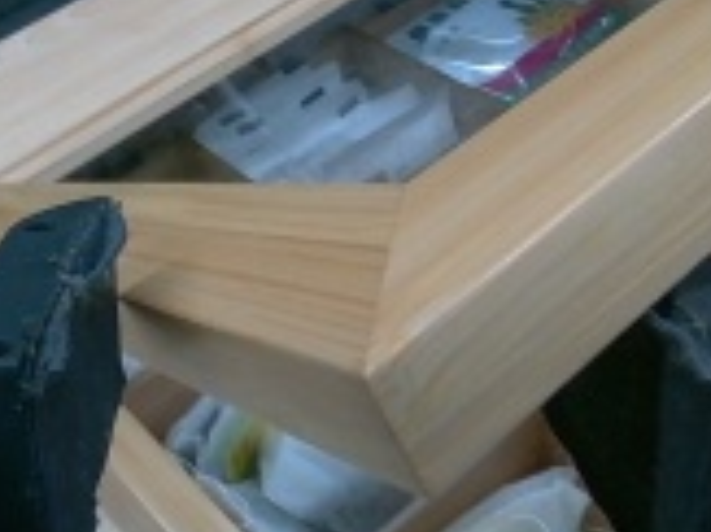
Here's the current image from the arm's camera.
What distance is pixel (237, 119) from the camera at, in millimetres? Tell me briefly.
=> Its depth is about 294 millimetres.
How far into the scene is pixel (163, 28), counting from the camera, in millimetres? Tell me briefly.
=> About 467 millimetres.
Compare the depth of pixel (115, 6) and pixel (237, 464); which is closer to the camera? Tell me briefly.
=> Looks like pixel (237, 464).
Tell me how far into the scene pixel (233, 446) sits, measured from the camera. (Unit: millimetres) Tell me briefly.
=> Its depth is about 218 millimetres.
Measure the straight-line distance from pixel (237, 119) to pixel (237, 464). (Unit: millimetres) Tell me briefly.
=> Close to 118 millimetres.
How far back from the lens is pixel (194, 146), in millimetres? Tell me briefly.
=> 285 millimetres from the camera.
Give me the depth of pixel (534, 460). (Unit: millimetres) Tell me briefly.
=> Estimated at 213 millimetres.
